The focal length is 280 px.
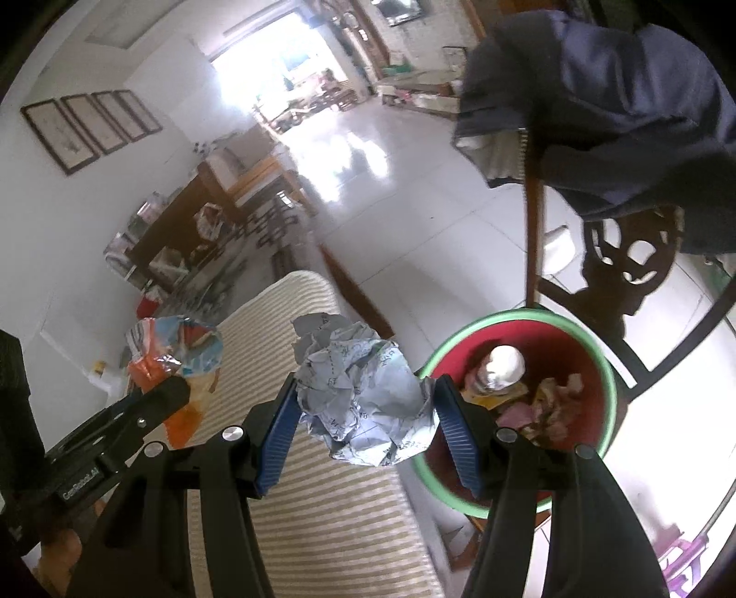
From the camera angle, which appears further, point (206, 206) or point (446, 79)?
point (446, 79)

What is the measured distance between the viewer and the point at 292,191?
192.1 cm

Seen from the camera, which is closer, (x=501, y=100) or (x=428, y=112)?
(x=501, y=100)

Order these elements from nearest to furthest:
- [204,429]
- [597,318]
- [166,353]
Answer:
1. [166,353]
2. [204,429]
3. [597,318]

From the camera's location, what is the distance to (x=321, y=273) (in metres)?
0.43

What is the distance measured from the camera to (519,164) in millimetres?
384

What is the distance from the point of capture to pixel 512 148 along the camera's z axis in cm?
37.0

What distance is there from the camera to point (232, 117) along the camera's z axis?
2606mm

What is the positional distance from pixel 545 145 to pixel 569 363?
29.3cm

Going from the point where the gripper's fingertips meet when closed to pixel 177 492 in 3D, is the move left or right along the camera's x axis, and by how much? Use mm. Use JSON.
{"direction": "left", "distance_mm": 55}

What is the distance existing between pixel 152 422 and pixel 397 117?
11.212 ft

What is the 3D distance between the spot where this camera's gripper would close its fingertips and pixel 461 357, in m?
0.26

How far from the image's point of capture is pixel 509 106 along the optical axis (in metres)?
0.27

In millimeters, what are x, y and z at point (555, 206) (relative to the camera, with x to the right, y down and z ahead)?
(949, -526, 1138)

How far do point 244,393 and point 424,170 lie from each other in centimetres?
188.3

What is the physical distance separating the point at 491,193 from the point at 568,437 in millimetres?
1449

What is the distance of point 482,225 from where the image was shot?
1289 millimetres

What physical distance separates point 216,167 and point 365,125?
1.80 metres

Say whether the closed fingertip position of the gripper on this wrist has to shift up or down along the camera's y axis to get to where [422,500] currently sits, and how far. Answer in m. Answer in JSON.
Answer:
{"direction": "down", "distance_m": 0.134}

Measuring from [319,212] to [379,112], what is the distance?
2090mm

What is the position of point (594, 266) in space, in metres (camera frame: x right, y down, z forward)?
(0.360, -0.070, 0.343)

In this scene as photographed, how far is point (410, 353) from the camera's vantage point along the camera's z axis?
1104mm

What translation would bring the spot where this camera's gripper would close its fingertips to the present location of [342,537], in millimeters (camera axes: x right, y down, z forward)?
(-25, 165, 62)

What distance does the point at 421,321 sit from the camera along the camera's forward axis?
1.16 meters

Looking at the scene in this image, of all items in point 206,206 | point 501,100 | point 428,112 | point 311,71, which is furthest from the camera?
point 311,71

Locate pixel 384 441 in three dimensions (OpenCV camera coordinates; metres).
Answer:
(0.006, 0.050, 0.098)
